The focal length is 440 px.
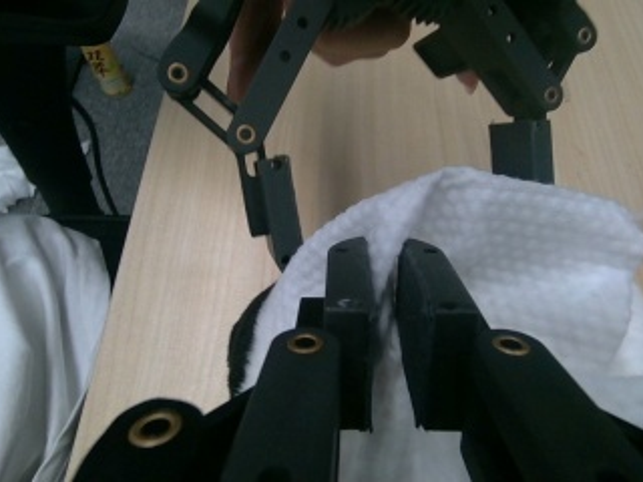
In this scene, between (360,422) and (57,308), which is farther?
(57,308)

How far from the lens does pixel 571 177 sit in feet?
0.91

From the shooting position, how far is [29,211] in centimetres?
100.0

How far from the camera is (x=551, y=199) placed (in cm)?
10.5

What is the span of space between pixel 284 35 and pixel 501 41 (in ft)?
0.21

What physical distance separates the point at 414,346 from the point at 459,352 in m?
0.01

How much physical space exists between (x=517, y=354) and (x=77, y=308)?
335 millimetres

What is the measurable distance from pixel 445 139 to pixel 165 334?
0.685 ft

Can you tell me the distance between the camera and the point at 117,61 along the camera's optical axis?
3.667ft

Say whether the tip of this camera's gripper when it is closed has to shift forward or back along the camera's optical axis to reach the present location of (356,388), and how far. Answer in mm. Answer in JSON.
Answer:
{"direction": "back", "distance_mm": 37}

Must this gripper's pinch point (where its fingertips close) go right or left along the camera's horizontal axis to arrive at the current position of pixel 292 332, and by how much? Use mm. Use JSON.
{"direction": "left", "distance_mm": 18}

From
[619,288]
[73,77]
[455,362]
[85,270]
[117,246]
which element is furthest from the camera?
[73,77]

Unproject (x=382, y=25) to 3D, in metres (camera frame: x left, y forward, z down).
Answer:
(-0.022, 0.152, -0.076)

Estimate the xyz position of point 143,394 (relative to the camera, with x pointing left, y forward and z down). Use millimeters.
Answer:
(85, 211, 74)

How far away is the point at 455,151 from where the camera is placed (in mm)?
285

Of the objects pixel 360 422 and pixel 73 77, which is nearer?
pixel 360 422

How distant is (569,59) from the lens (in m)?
0.14

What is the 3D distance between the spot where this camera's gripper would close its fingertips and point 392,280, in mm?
10

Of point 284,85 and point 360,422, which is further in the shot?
point 284,85

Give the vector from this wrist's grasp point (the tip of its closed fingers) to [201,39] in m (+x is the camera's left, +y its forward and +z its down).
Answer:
(0.046, 0.009, -0.062)

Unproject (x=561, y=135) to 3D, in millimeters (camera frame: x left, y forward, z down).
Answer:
(-166, 295, -73)

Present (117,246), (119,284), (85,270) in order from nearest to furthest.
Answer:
1. (119,284)
2. (85,270)
3. (117,246)

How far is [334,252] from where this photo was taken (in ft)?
0.33

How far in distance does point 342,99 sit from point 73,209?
1.183 ft

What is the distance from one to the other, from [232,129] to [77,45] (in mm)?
239

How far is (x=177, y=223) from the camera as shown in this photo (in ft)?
0.83

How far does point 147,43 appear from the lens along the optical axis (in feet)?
4.15
